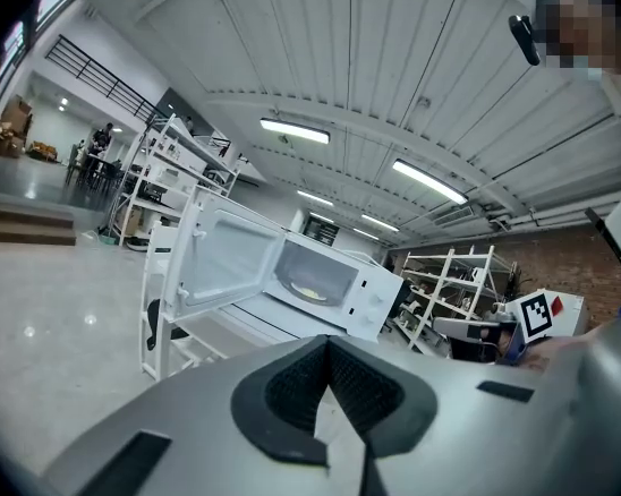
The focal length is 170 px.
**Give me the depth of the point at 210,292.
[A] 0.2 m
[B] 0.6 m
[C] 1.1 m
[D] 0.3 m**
[D] 0.3 m

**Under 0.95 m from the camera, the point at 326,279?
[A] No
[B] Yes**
[B] Yes

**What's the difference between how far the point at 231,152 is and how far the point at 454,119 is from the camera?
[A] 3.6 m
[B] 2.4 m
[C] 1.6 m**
[B] 2.4 m

